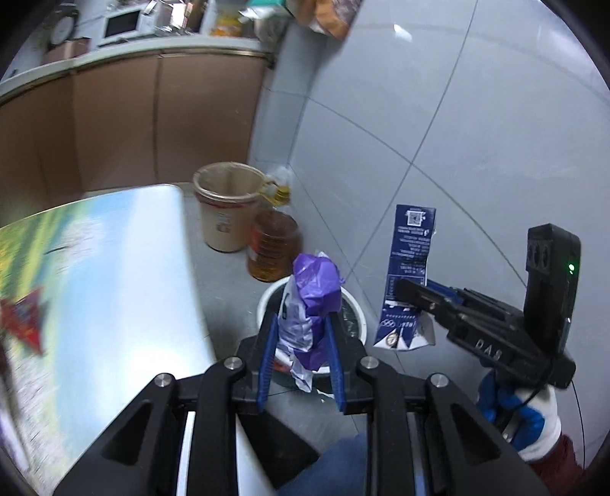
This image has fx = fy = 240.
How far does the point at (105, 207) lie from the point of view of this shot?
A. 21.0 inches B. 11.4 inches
B
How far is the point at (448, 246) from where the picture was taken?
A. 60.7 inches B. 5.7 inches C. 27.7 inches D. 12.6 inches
D
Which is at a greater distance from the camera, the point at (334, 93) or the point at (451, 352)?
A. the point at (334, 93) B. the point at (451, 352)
A
